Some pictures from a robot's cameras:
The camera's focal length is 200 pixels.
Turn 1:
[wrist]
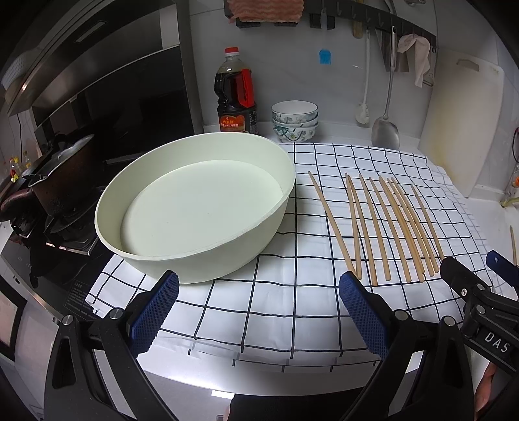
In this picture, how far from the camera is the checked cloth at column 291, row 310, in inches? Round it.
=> The range from the camera to the checked cloth at column 291, row 310 is 7 inches.
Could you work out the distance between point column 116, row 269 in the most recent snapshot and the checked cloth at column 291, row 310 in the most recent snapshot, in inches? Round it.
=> Taking depth into account, point column 116, row 269 in the most recent snapshot and the checked cloth at column 291, row 310 in the most recent snapshot are 9 inches apart.
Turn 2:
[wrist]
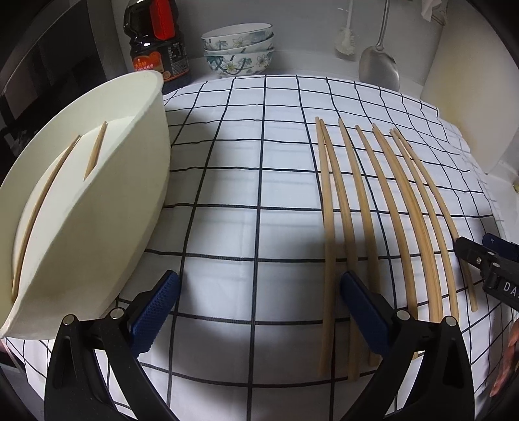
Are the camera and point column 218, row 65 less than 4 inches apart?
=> No.
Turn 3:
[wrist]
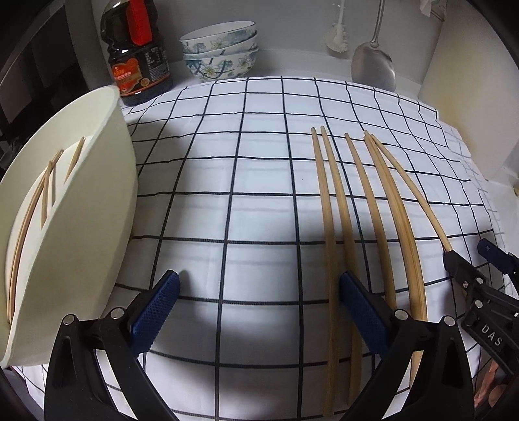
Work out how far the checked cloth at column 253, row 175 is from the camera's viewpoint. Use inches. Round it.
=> The checked cloth at column 253, row 175 sits 6 inches from the camera.
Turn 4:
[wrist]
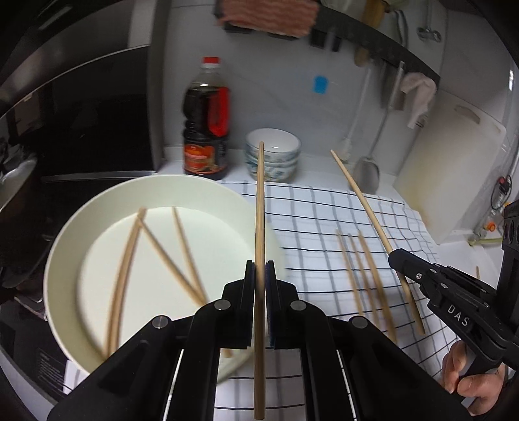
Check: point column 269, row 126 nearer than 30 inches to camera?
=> Yes.
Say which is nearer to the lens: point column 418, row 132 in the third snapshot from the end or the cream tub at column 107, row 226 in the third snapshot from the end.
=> Looking at point column 418, row 132 in the third snapshot from the end and the cream tub at column 107, row 226 in the third snapshot from the end, the camera sits closer to the cream tub at column 107, row 226 in the third snapshot from the end.
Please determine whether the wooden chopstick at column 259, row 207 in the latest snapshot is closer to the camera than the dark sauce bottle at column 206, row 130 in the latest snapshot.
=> Yes.
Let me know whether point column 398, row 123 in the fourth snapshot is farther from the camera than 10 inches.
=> Yes.
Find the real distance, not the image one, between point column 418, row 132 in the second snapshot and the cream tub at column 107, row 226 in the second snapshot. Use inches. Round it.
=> The cream tub at column 107, row 226 in the second snapshot lies at a distance from point column 418, row 132 in the second snapshot of about 15 inches.
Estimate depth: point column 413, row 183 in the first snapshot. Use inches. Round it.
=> As far as I can tell, point column 413, row 183 in the first snapshot is 14 inches from the camera.
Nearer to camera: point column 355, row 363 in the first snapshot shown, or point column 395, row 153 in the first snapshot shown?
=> For point column 355, row 363 in the first snapshot shown versus point column 395, row 153 in the first snapshot shown, closer to the camera is point column 355, row 363 in the first snapshot shown.
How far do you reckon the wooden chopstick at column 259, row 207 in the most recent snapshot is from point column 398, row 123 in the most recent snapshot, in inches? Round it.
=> The distance from the wooden chopstick at column 259, row 207 in the most recent snapshot to point column 398, row 123 in the most recent snapshot is 22 inches.
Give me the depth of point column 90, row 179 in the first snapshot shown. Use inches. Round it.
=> The z-distance from the camera to point column 90, row 179 in the first snapshot shown is 11 inches.
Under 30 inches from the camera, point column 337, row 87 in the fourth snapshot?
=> Yes.
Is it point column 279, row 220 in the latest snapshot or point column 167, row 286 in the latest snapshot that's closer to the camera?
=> Point column 279, row 220 in the latest snapshot and point column 167, row 286 in the latest snapshot differ in depth, and the closer of them is point column 167, row 286 in the latest snapshot.
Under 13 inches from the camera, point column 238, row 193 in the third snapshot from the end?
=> Yes.
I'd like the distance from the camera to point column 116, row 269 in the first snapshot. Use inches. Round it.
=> The distance between the lens and point column 116, row 269 in the first snapshot is 8 inches.
